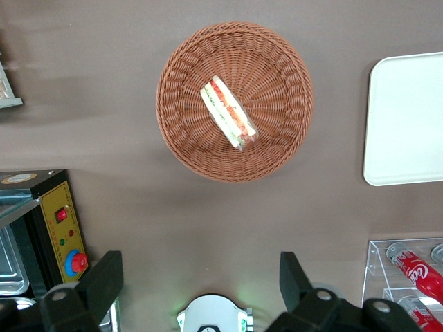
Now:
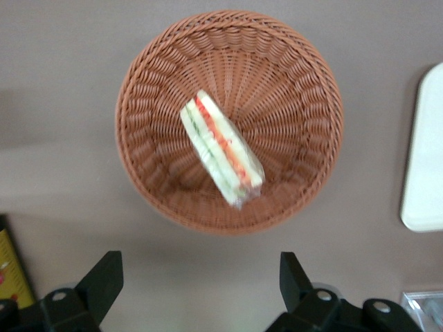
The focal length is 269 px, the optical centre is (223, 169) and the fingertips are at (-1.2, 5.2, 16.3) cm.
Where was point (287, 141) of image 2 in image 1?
[276, 114]
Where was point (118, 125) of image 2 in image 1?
[158, 98]
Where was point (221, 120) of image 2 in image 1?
[229, 94]
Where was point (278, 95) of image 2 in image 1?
[269, 80]
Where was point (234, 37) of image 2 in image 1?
[239, 39]
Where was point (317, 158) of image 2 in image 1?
[296, 125]
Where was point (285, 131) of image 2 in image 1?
[274, 106]
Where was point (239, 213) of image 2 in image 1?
[241, 166]
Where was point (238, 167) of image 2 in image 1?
[240, 123]
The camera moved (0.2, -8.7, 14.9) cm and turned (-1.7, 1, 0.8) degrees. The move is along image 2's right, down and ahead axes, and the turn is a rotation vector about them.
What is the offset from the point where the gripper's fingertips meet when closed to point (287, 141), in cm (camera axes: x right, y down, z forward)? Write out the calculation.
Same point in image 1: (276, 114)
Lens distortion: small
With the camera's turn undone = (276, 114) rotated by (1.7, -1, -0.8) degrees = (271, 105)
Parallax in y = 105 − 141 = -36 px
Pixels from centre = 105 − 169 = -64 px
Depth = (focal length × move down − pixels from centre × move ahead) ÷ parallax = (269 × (-8.7) − (-64) × 14.9) ÷ (-36) = (-2340.3 − (-953.6)) ÷ (-36) = -1386.7 ÷ (-36) = 38.5 cm
Right of the camera = (x − centre x) × depth ÷ focal length = (287 − 223) × 38.5 ÷ 269 = 9.2 cm
Down from the camera = (y − centre y) × depth ÷ focal length = (141 − 169) × 38.5 ÷ 269 = -4.0 cm
From the fingertips = (right, down, depth) − fingertips = (9.2, -4.0, 38.5) − (-1.2, 5.2, 16.3) = (10.4, -9.2, 22.2) cm
Between the fingers? no
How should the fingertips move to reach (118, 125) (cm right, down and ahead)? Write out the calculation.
Same point in image 1: (158, 98)
Lens distortion: small
With the camera's turn undone = (158, 98) rotated by (1.7, -1, -0.8) degrees = (151, 90)
Parallax in y = 90 − 125 = -35 px
Pixels from centre = 90 − 169 = -79 px
Depth = (focal length × move down − pixels from centre × move ahead) ÷ parallax = (269 × (-8.7) − (-79) × 14.9) ÷ (-35) = (-2340.3 − (-1177.1)) ÷ (-35) = -1163.2 ÷ (-35) = 33.2 cm
Right of the camera = (x − centre x) × depth ÷ focal length = (118 − 223) × 33.2 ÷ 269 = -13.0 cm
Down from the camera = (y − centre y) × depth ÷ focal length = (125 − 169) × 33.2 ÷ 269 = -5.4 cm
From the fingertips = (right, down, depth) − fingertips = (-13.0, -5.4, 33.2) − (-1.2, 5.2, 16.3) = (-11.8, -10.6, 16.9) cm
Between the fingers? no
